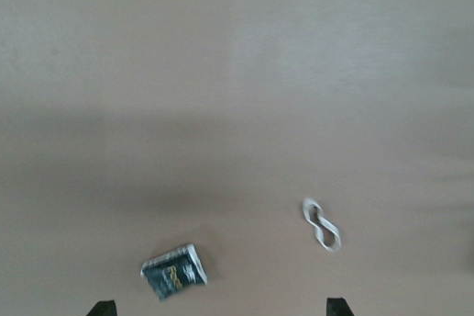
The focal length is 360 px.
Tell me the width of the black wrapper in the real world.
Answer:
Around 5.2 centimeters.
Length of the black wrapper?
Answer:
Around 7.6 centimeters.
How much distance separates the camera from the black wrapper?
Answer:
Around 45.9 centimeters.
